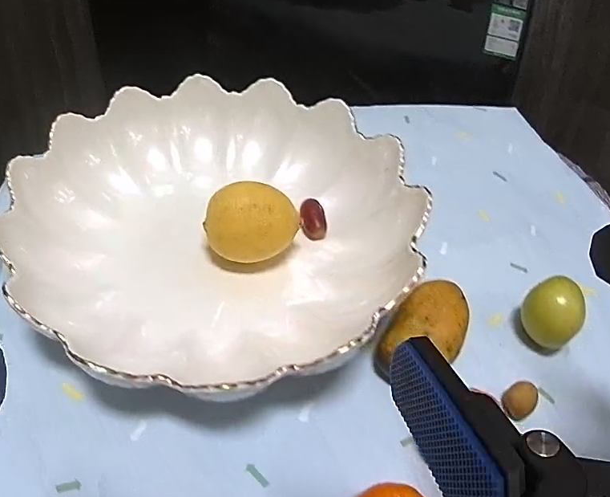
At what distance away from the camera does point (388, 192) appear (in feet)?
1.133

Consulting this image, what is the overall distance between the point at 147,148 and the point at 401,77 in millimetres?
362

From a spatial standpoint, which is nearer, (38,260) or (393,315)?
(38,260)

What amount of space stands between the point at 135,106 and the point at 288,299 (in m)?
0.201

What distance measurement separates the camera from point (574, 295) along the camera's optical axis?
29.6 centimetres

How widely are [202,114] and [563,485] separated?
383mm

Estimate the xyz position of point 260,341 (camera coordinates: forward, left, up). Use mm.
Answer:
(296, 26, -56)

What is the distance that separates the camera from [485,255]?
1.234ft

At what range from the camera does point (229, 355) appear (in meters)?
0.285

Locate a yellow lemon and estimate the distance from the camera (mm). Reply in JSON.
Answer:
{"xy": [250, 222], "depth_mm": 319}

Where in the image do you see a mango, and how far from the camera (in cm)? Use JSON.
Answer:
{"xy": [429, 318], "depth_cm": 29.3}

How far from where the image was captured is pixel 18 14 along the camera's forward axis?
0.502m

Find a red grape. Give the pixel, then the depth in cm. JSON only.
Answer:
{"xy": [313, 217], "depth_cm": 36.0}

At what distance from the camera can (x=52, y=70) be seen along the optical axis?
0.609 metres

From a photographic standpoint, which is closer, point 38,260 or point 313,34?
point 38,260

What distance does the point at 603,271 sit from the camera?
144 mm

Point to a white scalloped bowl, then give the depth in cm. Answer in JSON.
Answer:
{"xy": [124, 300], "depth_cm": 30.6}

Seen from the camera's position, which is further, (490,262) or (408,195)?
(490,262)

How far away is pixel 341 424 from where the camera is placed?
274mm

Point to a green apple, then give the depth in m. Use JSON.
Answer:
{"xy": [553, 312], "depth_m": 0.295}

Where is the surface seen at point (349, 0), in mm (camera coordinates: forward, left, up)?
(535, -64, 290)

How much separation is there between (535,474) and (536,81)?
60.1cm
